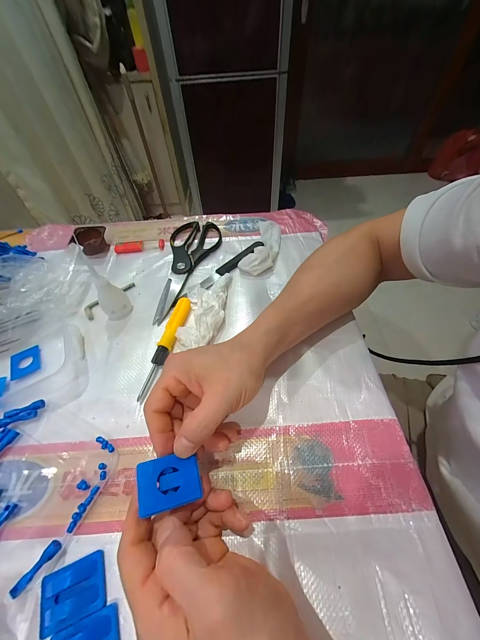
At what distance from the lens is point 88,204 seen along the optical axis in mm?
1118

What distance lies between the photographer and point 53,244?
0.47 meters

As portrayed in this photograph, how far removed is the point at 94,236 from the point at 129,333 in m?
0.22

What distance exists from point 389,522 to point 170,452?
0.615ft

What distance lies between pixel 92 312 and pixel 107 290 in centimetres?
6.1

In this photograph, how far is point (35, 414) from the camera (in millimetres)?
267

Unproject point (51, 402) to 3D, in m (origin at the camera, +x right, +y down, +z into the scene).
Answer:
(-0.210, 0.092, 0.280)

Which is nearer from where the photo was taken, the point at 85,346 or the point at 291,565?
the point at 291,565

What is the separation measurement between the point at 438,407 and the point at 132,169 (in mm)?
1824

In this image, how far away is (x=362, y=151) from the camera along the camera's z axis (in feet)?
3.94

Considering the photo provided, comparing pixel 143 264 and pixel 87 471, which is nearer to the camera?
pixel 87 471

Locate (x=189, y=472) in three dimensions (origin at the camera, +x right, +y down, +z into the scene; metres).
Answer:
(-0.038, 0.116, 0.191)

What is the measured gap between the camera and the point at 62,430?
0.26 meters

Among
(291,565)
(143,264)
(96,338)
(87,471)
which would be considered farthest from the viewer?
(143,264)

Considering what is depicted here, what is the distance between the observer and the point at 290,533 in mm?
205

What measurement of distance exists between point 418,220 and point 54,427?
0.44 m

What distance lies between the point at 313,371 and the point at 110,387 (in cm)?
23.5

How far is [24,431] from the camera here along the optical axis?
0.859ft

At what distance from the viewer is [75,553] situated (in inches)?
8.04

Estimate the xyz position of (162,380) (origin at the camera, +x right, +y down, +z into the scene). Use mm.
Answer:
(-64, 50, 208)

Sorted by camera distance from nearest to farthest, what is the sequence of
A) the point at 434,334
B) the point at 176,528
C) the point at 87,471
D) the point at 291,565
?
the point at 176,528 < the point at 291,565 < the point at 87,471 < the point at 434,334

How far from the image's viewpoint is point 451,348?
3.640 feet

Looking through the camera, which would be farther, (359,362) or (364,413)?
(359,362)
